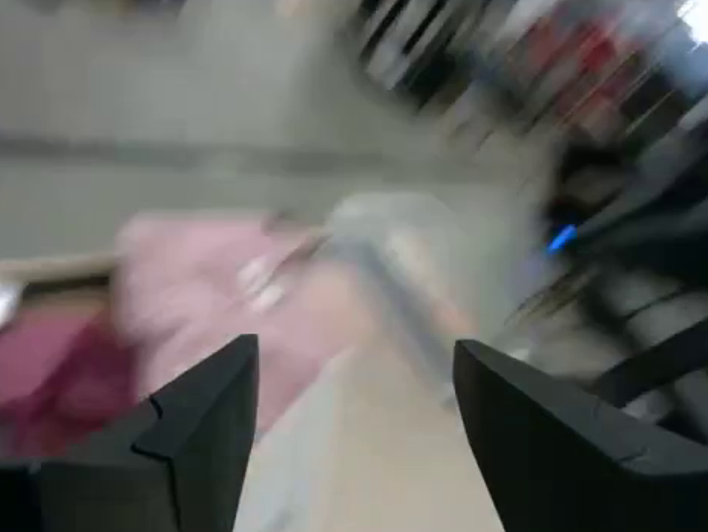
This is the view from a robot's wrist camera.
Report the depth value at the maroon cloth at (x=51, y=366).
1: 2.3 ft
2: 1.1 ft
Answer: 2
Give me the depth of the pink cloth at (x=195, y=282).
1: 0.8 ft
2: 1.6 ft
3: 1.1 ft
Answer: 2
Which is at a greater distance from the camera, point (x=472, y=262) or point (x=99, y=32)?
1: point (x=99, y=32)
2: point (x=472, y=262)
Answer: 2
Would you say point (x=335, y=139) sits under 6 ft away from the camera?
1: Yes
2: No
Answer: 2
